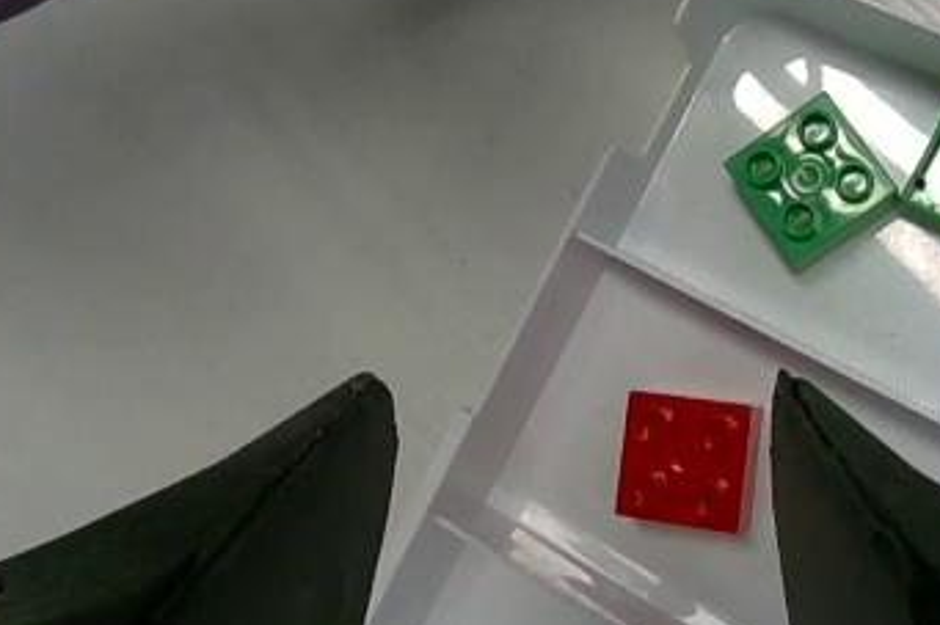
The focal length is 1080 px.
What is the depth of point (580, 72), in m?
0.310
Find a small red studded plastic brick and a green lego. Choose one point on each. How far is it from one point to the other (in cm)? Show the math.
Small red studded plastic brick: at (690, 447), depth ≈ 26.8 cm
Green lego: at (811, 183), depth ≈ 26.8 cm
Difference across the image ≈ 7.2 cm
Depth difference = 26.8 - 26.8 = 0.0 cm
Straight-line distance = sqrt(difference across the image^2 + depth difference^2) = sqrt(7.2^2 + 0.0^2) = 7.2 cm
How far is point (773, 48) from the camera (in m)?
0.292
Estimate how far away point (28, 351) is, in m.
0.355
